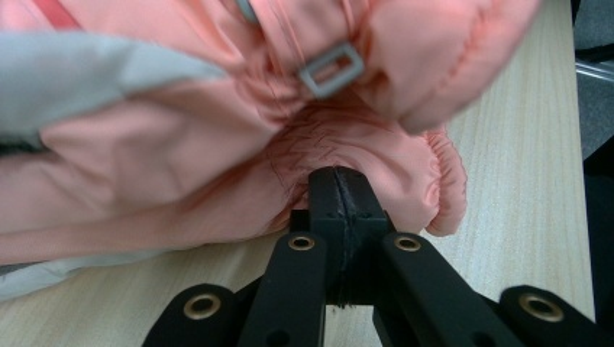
[request] Would the spot at (381, 156) be more than 4 centimeters from the camera in this shot? Return JSON.
[reply] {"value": true}
[request] How long would a straight line from the spot at (381, 156) to the spot at (552, 208) be, in centimeters? Roughly is fine. Return JSON.
[reply] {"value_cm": 10}
[request] From this vantage point, how far off is the spot at (478, 279), in centimeters? Roughly is fine. Return JSON.
[reply] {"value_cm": 13}
[request] What's the extra depth of the spot at (480, 162) beyond the spot at (539, 279), in centimeters? Roughly is fine. Return JSON.
[reply] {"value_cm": 2}
